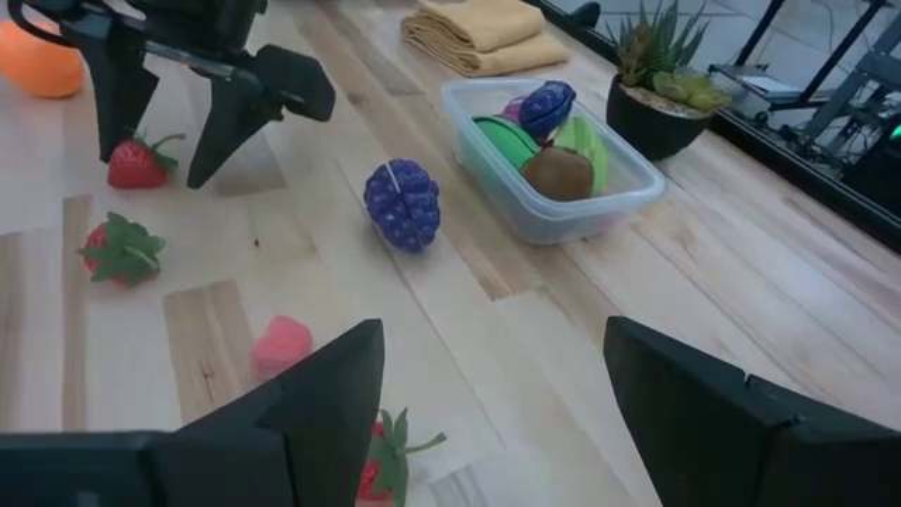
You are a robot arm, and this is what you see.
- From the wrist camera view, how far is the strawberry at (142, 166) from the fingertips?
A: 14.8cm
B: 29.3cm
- B
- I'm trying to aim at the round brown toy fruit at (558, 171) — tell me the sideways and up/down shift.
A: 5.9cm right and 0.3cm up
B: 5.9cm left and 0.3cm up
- A
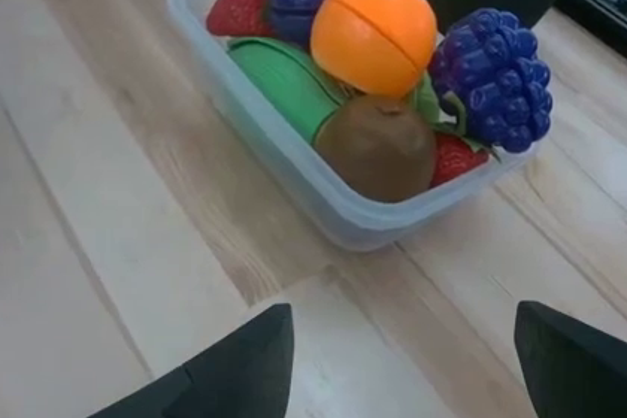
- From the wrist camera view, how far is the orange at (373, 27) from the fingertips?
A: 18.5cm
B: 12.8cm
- B
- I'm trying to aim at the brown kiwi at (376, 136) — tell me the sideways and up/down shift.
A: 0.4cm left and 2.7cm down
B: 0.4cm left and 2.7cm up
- B
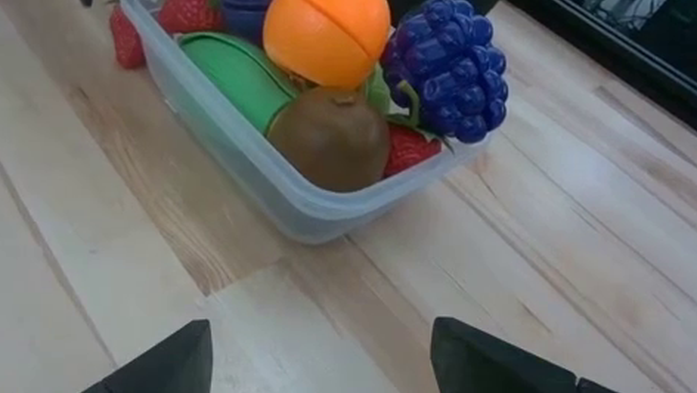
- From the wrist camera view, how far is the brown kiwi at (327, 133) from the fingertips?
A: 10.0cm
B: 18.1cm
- A
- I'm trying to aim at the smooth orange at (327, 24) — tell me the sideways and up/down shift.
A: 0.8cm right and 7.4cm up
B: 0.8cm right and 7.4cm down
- A
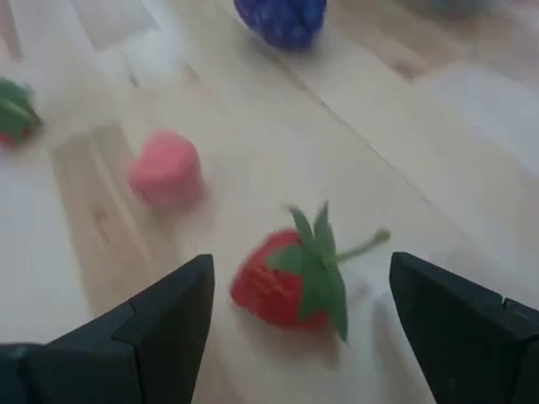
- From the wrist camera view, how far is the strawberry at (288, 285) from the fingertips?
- 0.9cm
